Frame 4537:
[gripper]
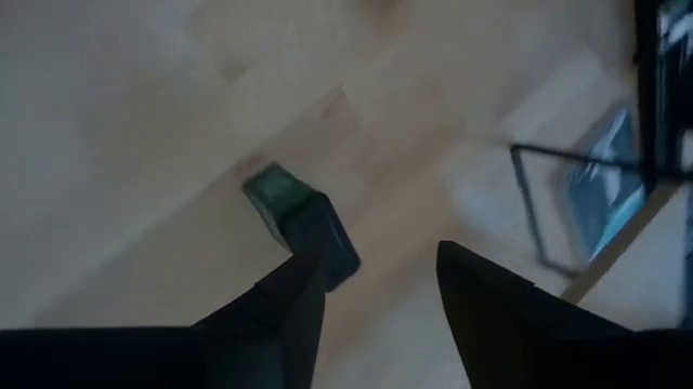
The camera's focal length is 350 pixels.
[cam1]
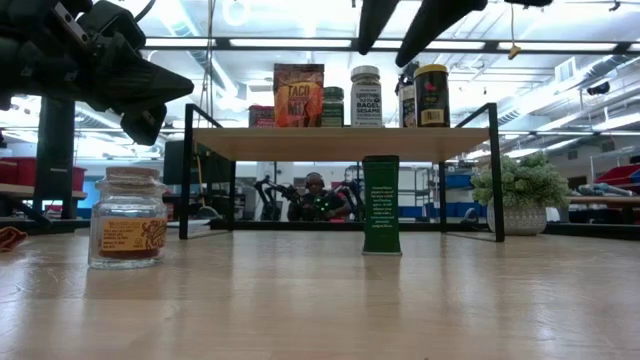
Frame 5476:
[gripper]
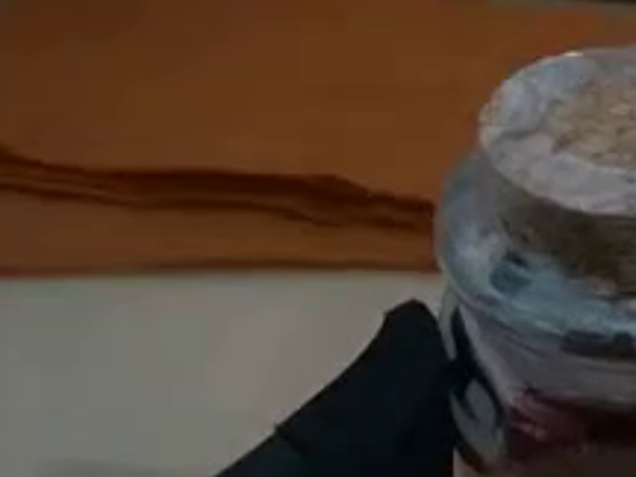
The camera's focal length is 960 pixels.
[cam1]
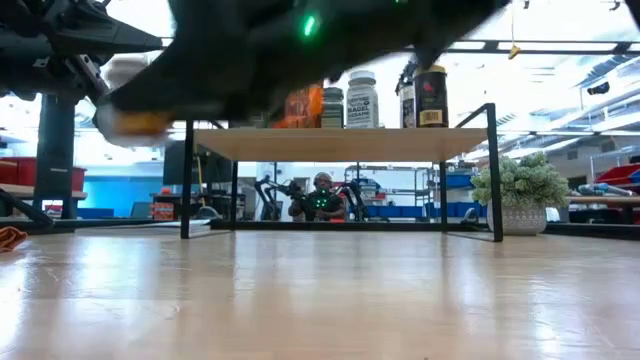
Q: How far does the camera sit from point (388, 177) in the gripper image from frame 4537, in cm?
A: Close to 30.3 cm.
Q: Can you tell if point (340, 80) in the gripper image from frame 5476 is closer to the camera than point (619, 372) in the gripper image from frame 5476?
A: no
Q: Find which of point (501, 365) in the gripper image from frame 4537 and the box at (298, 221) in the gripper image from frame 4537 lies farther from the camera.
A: It would be the box at (298, 221) in the gripper image from frame 4537.
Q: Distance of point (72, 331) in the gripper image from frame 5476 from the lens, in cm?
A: Its depth is about 25.4 cm.
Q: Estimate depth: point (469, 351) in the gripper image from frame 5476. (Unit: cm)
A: It's roughly 8.6 cm from the lens.
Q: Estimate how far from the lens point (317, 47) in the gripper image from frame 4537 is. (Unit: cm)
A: The depth is 24.1 cm.
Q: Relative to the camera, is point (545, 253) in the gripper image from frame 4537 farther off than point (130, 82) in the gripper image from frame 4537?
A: yes
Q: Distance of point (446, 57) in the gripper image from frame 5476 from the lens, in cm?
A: 31.5 cm.
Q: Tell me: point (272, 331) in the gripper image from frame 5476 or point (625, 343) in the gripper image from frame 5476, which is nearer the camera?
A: Point (625, 343) in the gripper image from frame 5476.
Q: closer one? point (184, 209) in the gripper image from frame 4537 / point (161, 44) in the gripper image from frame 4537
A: That's point (161, 44) in the gripper image from frame 4537.
